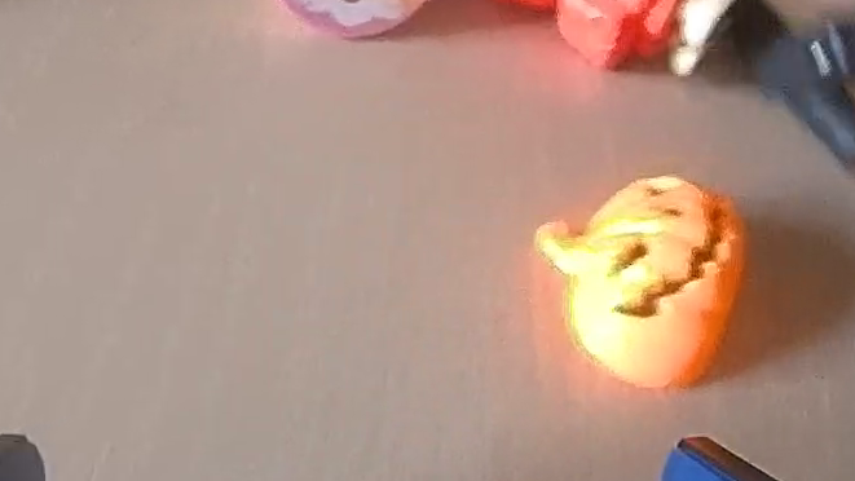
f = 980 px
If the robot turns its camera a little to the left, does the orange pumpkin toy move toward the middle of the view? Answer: No
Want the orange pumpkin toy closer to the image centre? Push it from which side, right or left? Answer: Right
